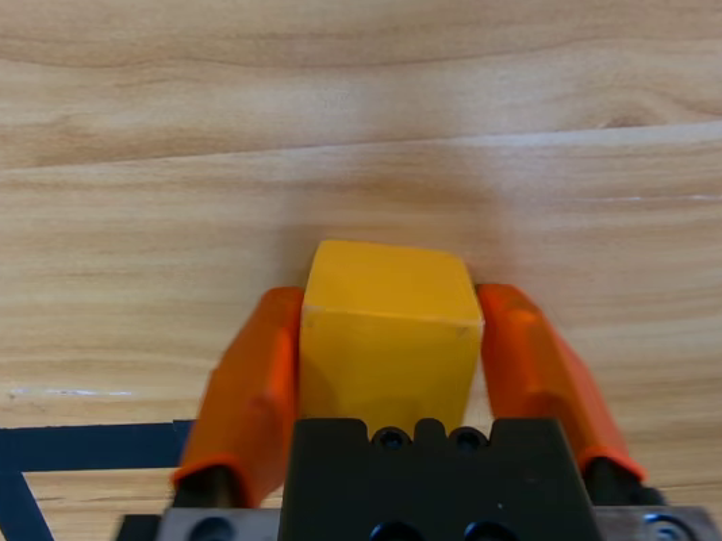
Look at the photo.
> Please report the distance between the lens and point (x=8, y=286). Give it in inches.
Maybe 6.2 inches.
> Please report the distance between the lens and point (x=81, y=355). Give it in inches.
Maybe 6.6 inches.
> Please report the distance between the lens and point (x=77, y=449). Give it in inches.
Maybe 7.3 inches.
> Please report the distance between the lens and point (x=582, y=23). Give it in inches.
Maybe 4.7 inches.
